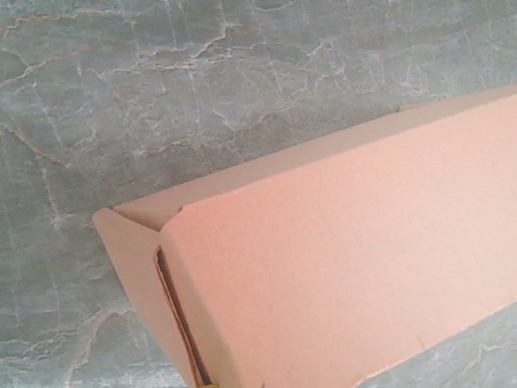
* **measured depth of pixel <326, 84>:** 215mm.
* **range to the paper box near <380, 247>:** 95mm.
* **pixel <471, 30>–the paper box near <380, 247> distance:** 198mm.
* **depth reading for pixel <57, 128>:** 166mm.
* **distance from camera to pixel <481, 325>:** 273mm.
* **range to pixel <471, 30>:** 250mm.
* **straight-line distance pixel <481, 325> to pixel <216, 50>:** 212mm.
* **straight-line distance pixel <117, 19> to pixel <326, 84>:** 93mm.
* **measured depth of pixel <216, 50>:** 191mm.
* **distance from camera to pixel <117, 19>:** 173mm.
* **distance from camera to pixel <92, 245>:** 174mm.
